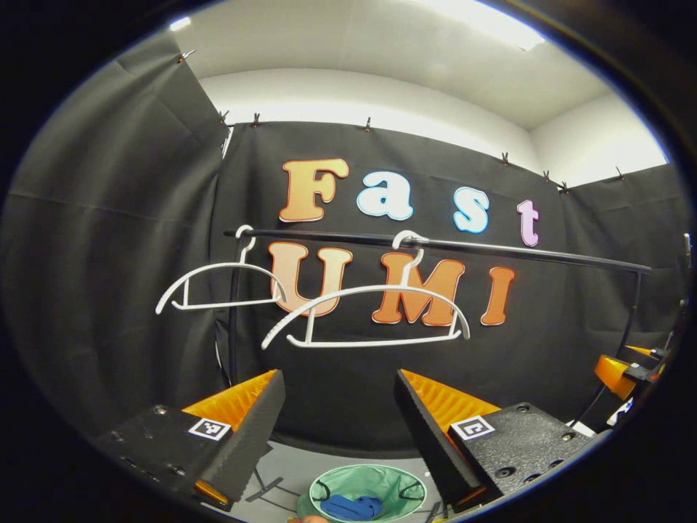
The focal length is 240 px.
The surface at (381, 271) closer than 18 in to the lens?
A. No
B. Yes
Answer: A
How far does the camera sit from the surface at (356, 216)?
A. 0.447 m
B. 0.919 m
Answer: B
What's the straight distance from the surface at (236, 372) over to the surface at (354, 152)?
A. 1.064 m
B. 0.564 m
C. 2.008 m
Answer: A
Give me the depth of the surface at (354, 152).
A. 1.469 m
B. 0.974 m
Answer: B
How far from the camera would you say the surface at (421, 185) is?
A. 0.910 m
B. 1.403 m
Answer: A
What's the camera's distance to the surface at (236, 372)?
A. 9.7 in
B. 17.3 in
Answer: B
